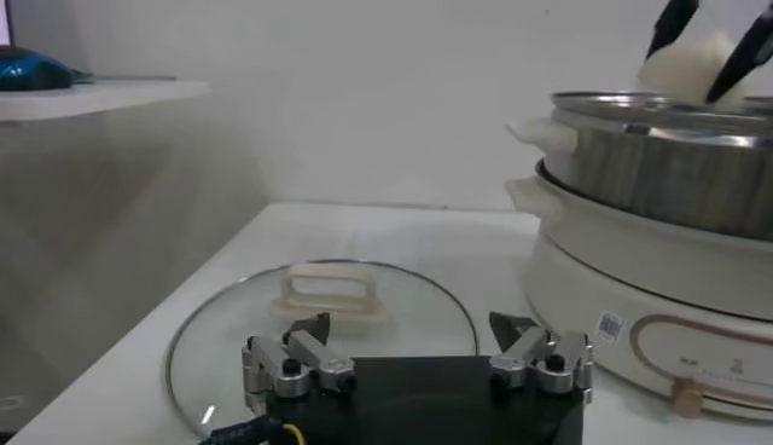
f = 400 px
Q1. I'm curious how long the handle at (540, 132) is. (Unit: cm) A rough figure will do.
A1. 6

